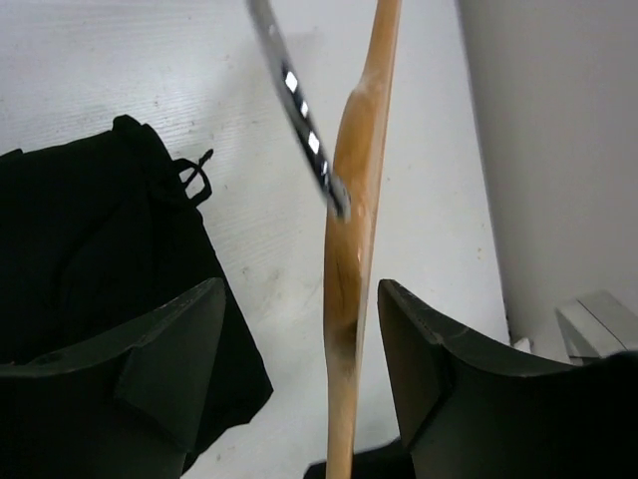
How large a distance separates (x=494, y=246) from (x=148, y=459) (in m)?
0.56

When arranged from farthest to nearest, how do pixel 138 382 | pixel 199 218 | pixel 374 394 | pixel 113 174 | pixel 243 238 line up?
pixel 374 394 → pixel 243 238 → pixel 199 218 → pixel 113 174 → pixel 138 382

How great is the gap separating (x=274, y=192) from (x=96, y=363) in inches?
12.16

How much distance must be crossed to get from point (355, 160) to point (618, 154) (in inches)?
18.79

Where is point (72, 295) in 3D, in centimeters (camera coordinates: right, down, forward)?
(-15.7, 3.2, 24.3)

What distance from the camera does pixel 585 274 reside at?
0.54m

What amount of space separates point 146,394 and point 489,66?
60.2 cm

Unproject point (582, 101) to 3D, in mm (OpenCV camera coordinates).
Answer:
(317, -175, 468)

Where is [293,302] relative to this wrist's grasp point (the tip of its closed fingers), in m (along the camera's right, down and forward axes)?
(-0.022, 0.041, 0.236)

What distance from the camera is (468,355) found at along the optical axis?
75 millimetres

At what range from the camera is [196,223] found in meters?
0.30

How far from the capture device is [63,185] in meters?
0.24

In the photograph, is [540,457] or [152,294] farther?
[152,294]

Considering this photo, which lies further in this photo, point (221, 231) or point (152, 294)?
point (221, 231)

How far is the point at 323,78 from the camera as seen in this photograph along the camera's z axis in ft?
1.28

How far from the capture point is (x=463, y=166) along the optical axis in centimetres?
51.4

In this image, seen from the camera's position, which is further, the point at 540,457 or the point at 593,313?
the point at 593,313

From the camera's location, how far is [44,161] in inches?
9.30

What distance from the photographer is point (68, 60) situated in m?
0.28

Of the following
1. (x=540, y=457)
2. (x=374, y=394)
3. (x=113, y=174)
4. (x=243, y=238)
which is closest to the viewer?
(x=540, y=457)

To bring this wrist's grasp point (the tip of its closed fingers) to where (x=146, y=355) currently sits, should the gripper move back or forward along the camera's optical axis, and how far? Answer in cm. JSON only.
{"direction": "back", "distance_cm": 6.8}

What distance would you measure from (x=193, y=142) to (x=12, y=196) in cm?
13.6

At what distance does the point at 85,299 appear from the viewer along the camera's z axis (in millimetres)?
248

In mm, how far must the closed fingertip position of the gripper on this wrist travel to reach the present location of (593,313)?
123

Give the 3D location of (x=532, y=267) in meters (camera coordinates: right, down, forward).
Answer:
(0.324, 0.035, 0.594)

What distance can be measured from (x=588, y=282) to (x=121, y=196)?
0.58m

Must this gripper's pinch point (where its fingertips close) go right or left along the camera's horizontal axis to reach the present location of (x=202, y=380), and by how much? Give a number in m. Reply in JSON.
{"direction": "left", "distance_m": 0.032}
